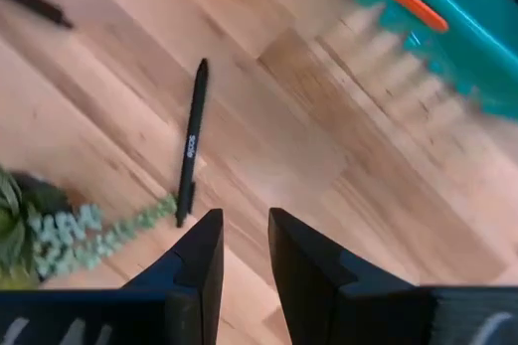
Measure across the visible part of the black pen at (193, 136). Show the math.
True size ≈ 14.4 cm
Opposite edges: (181, 226), (205, 59)
Size in pixels = √((205 - 181)² + (226 - 59)²) = 169 px
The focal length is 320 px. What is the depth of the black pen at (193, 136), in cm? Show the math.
Distance = focal length × true size / size in pixels = 320 × 14.4 / 169 = 27.3 cm
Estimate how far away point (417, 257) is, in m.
0.294
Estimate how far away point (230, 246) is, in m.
0.295
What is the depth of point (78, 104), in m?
0.273
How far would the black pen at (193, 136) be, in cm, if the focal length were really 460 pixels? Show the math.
Distance = focal length × true size / size in pixels = 460 × 14.4 / 169 = 39.2 cm
